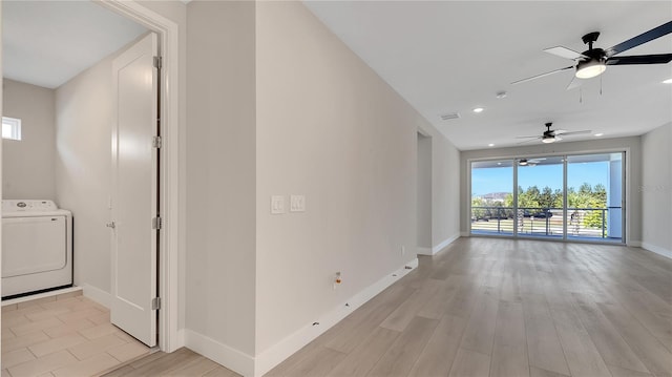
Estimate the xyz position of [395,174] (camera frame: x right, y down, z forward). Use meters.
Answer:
(0.84, -0.19, 4.23)

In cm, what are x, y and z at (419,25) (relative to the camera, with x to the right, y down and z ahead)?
(76, -149, 272)

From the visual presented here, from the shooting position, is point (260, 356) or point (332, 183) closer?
point (260, 356)

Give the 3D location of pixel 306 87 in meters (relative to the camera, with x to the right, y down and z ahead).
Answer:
(-0.25, -0.85, 2.51)

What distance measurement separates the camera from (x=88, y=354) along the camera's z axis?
231 cm

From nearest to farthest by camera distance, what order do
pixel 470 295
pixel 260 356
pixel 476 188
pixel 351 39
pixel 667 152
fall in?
pixel 260 356 → pixel 351 39 → pixel 470 295 → pixel 667 152 → pixel 476 188

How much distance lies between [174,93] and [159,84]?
0.16 m

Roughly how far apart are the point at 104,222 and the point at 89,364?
65.7 inches

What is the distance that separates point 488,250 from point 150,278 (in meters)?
6.63

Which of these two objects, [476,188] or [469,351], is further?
[476,188]

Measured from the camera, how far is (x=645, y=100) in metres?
4.69

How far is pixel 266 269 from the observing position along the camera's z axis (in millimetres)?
2098

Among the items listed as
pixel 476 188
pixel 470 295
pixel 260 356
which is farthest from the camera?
pixel 476 188

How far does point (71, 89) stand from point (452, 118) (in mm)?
5934

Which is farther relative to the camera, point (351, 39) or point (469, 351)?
point (351, 39)

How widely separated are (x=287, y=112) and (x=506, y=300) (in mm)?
3202

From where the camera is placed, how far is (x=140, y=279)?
2467 mm

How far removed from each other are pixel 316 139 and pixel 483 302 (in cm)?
262

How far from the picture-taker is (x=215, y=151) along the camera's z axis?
2234mm

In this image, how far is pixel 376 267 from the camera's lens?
369cm

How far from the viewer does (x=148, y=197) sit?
94.7 inches

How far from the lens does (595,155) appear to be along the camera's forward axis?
7.95m

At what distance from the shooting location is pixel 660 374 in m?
2.04
